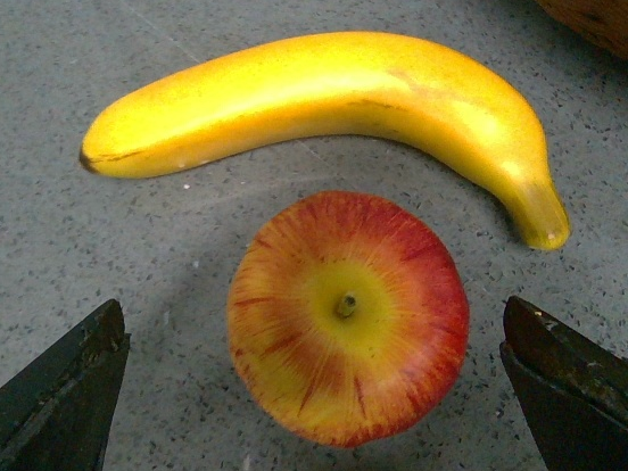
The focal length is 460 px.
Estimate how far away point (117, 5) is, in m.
0.263
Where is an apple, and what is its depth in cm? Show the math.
Pixel: (348, 305)
Endpoints: (258, 230), (434, 407)
Size in the image = √((434 − 258)² + (407 − 230)²) = 250 px
True size ≈ 6.0 cm
Distance = focal length × true size ÷ size in the image = 460 × 6.0 ÷ 250 = 11.0 cm
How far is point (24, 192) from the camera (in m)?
0.213
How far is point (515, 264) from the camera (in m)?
0.173
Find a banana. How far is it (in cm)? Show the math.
Pixel: (406, 89)
Endpoints: (144, 86), (547, 154)
Size in the image = √((547 − 144)² + (154 − 86)²) = 409 px
True size ≈ 15.6 cm
Distance = focal length × true size ÷ size in the image = 460 × 15.6 ÷ 409 = 17.5 cm
